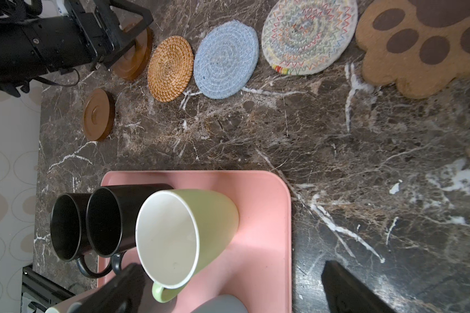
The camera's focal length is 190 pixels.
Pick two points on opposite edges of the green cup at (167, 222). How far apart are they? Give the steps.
Real size ≈ 8.4 cm
Endpoints: (146, 199), (207, 264)
Size in the image = √((207 − 146)² + (264 − 199)²) = 89 px
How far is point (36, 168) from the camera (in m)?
0.612
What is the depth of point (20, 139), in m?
0.580
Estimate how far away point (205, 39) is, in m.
0.290
